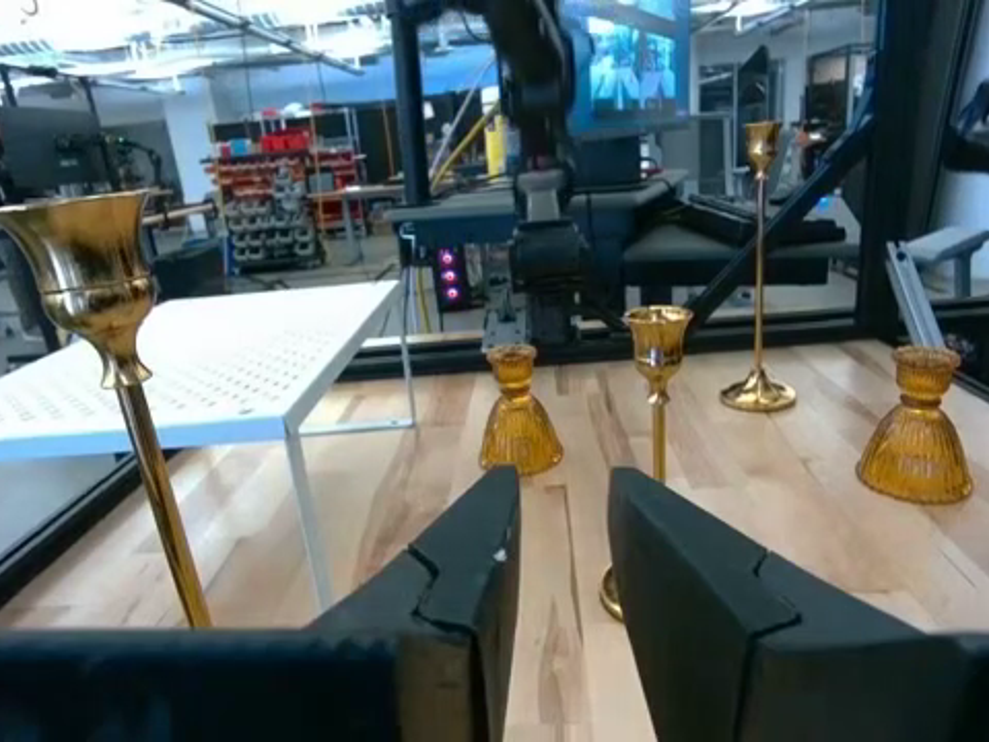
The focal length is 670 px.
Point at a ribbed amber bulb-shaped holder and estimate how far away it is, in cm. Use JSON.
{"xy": [913, 466], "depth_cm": 44.3}
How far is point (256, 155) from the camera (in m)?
3.564
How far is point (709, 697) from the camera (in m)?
0.068
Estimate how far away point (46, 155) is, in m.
3.168
